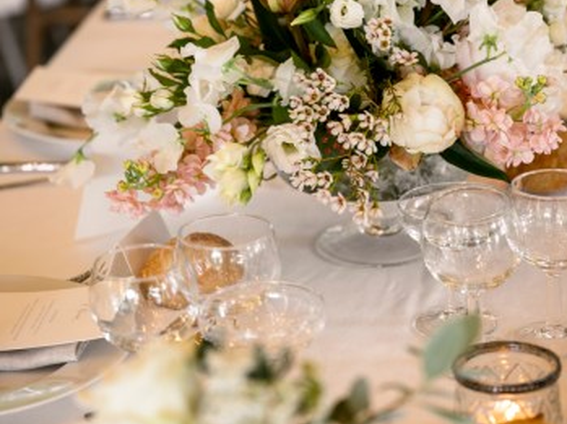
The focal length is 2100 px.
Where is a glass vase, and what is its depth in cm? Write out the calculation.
Pixel: (384, 218)
Endpoints: (341, 263), (442, 158)
Apparent size = √((442 - 341)² + (263 - 158)²) = 146 px
Actual size ≈ 12.4 cm
Distance from the camera = focal length · actual size / apparent size = 2100 · 12.4 / 146 = 178.4 cm
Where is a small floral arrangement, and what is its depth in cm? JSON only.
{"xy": [350, 52], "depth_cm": 164.9}
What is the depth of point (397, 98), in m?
1.61
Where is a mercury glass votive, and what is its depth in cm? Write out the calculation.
Pixel: (506, 385)
Endpoints: (457, 400), (559, 371)
Apparent size = √((559 - 457)² + (400 - 371)²) = 106 px
Actual size ≈ 7.3 cm
Distance from the camera = focal length · actual size / apparent size = 2100 · 7.3 / 106 = 144.6 cm
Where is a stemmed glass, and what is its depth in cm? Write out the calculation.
Pixel: (556, 244)
Endpoints: (553, 169), (559, 354)
Apparent size = √((559 - 553)² + (354 - 169)²) = 185 px
Actual size ≈ 14.2 cm
Distance from the camera = focal length · actual size / apparent size = 2100 · 14.2 / 185 = 161.2 cm
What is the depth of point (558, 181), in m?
1.66
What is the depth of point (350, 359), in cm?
160.0
